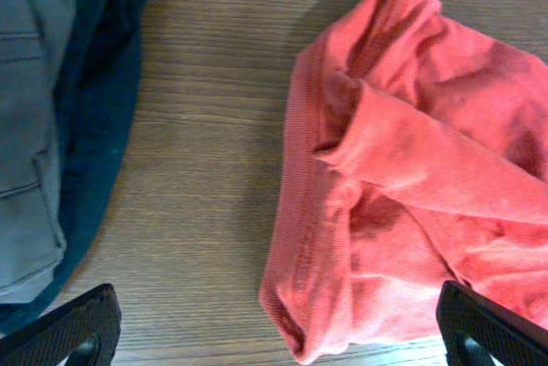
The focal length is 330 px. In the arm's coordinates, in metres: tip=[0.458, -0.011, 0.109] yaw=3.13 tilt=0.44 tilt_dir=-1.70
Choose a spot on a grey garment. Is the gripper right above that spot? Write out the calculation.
Grey garment: at (12, 32)
Spot straight below the gripper: (269, 233)
Offset right in the picture ≈ -0.105 m
Offset up in the picture ≈ 0.093 m
Picture right, in the arm's axes = (cos(yaw), sin(yaw)) = (cos(3.13), sin(3.13)) = (-1.000, 0.012)
Picture up, in the arm's axes = (-sin(yaw), cos(yaw)) = (-0.012, -1.000)
Move = offset right × picture right + offset up × picture up = -0.105 × (-1.000, 0.012) + 0.093 × (-0.012, -1.000) = (0.104, -0.094) m
New position = tip + move = (0.458, -0.011) + (0.104, -0.094) = (0.562, -0.105) m
Distance to move = √(0.104² + (-0.094)²) = 0.140 m
Lined up (within 0.02 m)? 0.140 ≥ 0.02, so no
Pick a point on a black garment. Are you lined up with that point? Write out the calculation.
Black garment: at (95, 90)
Spot straight below the gripper: (269, 233)
Offset right in the picture ≈ -0.098 m
Offset up in the picture ≈ 0.083 m
Picture right, in the arm's axes = (cos(yaw), sin(yaw)) = (cos(3.13), sin(3.13)) = (-1.000, 0.012)
Picture up, in the arm's axes = (-sin(yaw), cos(yaw)) = (-0.012, -1.000)
Move = offset right × picture right + offset up × picture up = -0.098 × (-1.000, 0.012) + 0.083 × (-0.012, -1.000) = (0.097, -0.084) m
New position = tip + move = (0.458, -0.011) + (0.097, -0.084) = (0.555, -0.095) m
Distance to move = √(0.097² + (-0.084)²) = 0.128 m
Lined up (within 0.02 m)? 0.128 ≥ 0.02, so no
